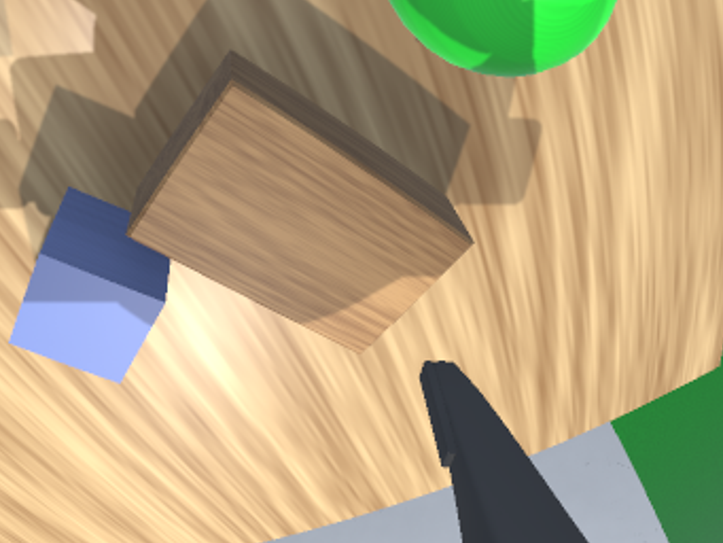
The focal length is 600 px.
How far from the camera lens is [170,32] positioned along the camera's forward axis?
0.475ft

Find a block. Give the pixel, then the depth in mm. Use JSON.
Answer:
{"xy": [92, 289], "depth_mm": 146}

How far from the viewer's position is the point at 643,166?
0.663 ft

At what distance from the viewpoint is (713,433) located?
1.642 meters

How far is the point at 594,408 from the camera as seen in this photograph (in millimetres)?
286

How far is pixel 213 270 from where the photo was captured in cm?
15.9

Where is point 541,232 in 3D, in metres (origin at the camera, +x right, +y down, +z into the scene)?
(0.065, -0.014, 0.210)

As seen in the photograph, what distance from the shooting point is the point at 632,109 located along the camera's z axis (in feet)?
0.614

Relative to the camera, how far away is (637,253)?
22.7 centimetres

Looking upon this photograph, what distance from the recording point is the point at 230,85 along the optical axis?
0.130 meters

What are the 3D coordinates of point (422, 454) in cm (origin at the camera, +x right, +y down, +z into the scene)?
(3.1, 8.7, 27.9)
